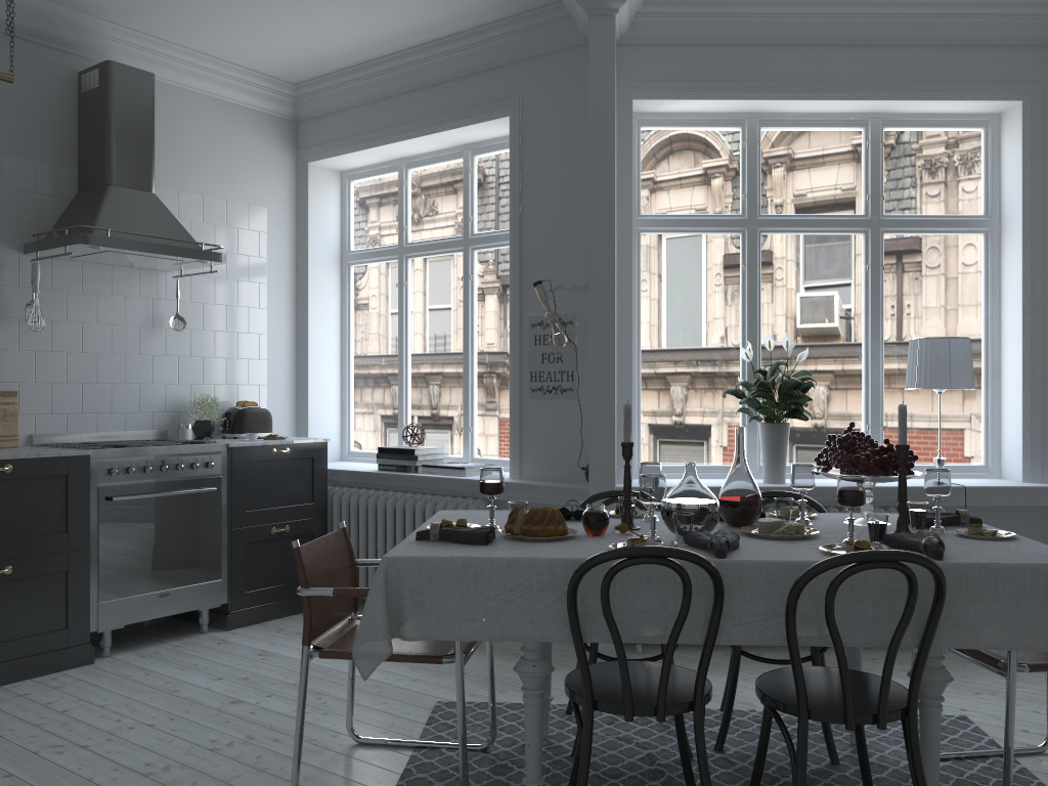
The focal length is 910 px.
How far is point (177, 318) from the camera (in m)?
5.337
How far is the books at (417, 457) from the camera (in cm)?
560.0
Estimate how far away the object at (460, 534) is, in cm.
284.2
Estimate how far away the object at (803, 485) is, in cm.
324.8
